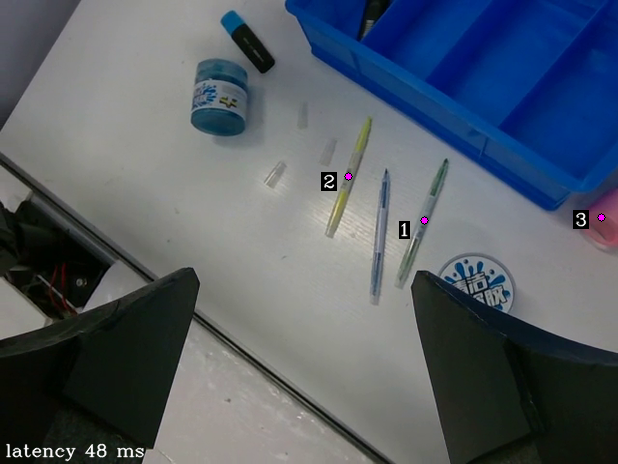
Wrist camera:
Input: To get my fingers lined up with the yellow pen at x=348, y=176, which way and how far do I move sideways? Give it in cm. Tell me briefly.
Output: Just about 3.8 centimeters to the right.
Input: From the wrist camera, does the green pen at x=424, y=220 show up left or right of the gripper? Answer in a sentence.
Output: Pretty sure it's right.
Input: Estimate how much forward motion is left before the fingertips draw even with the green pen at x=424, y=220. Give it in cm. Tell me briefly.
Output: 18.0 centimeters.
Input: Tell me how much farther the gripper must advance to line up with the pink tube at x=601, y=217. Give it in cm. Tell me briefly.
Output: 13.5 centimeters forward.
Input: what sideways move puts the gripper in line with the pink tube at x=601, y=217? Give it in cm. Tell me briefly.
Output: Maybe 24.8 centimeters to the right.
